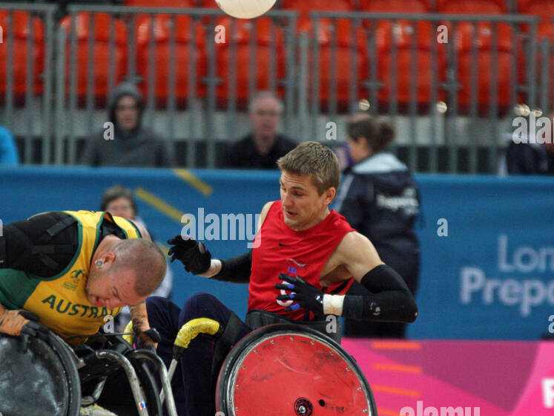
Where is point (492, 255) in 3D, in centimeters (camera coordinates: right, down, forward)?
(174, 38, 966)

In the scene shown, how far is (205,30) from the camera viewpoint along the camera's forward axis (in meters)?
9.97

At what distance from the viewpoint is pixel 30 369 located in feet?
15.2

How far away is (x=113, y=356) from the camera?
4.95m

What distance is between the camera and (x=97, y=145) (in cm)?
959

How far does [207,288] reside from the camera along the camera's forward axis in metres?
9.34

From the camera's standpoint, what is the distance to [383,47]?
10.7 m

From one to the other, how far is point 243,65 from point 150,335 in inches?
218

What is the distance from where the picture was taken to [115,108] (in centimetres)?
929

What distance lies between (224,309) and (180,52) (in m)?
5.30

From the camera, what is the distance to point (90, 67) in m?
9.84

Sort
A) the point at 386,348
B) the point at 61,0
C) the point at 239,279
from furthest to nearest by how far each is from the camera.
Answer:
the point at 61,0
the point at 386,348
the point at 239,279

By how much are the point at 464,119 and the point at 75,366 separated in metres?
6.55

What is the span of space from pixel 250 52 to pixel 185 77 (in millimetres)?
672

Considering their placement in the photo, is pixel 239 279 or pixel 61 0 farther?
pixel 61 0

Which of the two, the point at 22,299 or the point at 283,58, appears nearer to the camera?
the point at 22,299

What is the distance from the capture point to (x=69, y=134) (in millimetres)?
10022

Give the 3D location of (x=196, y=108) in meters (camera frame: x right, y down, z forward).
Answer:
(-0.71, -0.87, 10.44)

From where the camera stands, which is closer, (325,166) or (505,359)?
(325,166)

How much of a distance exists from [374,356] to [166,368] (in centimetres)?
373

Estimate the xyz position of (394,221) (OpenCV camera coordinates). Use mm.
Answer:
(873, 104, 8876)

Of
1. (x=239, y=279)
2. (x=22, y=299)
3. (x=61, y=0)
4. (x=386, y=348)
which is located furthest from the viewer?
(x=61, y=0)

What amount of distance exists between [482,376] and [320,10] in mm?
4800
